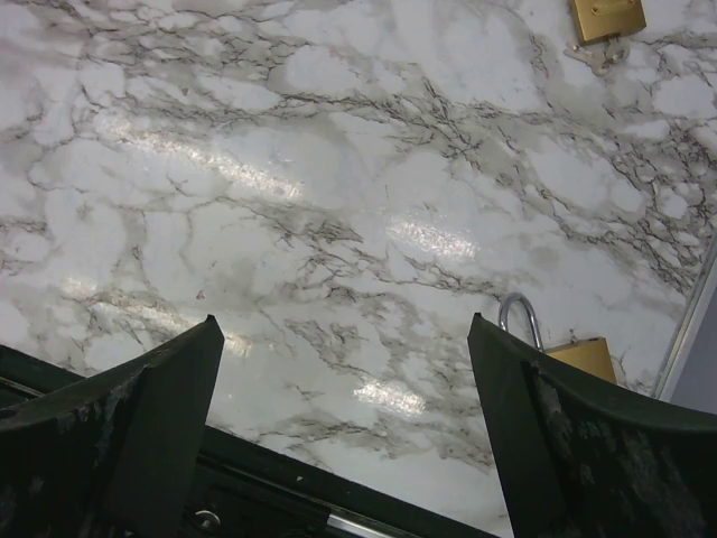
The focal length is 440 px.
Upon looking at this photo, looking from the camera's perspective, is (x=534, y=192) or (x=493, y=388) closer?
(x=493, y=388)

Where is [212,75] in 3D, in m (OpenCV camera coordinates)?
(-0.134, -0.175, 0.392)

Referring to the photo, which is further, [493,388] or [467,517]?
[467,517]

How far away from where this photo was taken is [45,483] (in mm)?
68

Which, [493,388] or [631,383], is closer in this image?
[493,388]

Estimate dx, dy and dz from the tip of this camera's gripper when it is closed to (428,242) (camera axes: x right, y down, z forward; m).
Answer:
(0.066, -0.045, 0.245)

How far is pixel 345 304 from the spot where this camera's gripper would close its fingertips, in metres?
0.247

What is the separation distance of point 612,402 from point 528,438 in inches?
1.03

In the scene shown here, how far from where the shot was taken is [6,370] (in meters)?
0.401

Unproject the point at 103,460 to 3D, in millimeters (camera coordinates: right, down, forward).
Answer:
(-49, 36, 82)

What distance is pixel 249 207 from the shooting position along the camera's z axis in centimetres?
39.4

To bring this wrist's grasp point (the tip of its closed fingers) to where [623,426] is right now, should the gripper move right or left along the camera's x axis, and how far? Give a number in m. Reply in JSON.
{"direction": "right", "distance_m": 0.044}

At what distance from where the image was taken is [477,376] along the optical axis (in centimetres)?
14.0

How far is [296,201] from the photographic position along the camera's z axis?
394mm

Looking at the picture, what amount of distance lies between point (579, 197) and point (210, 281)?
34.1 cm

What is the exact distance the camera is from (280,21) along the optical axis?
0.390m

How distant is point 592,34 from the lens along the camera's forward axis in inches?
14.85

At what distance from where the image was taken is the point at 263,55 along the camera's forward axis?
391 millimetres

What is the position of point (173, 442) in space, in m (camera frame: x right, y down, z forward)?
(-0.048, 0.043, 0.111)

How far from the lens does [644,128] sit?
392mm

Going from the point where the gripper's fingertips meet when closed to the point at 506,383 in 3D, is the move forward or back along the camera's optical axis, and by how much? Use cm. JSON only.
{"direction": "back", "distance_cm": 3.7}

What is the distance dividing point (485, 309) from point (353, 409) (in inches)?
5.88

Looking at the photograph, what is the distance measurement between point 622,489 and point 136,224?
0.416m

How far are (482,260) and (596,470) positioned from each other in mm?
335

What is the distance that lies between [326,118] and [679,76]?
31.9 centimetres
